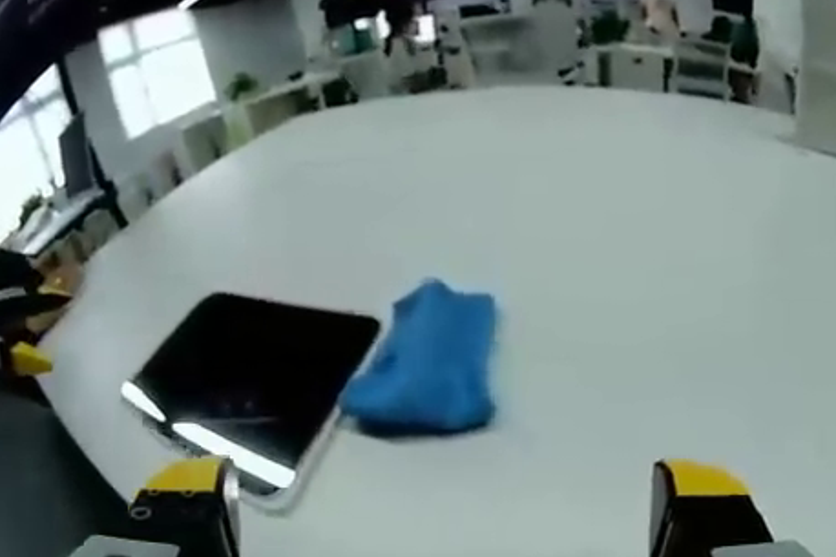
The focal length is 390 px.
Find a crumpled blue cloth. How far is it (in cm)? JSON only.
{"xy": [429, 357], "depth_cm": 23.2}
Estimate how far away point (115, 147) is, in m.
3.211
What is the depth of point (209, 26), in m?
3.883
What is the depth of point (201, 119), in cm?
385.0
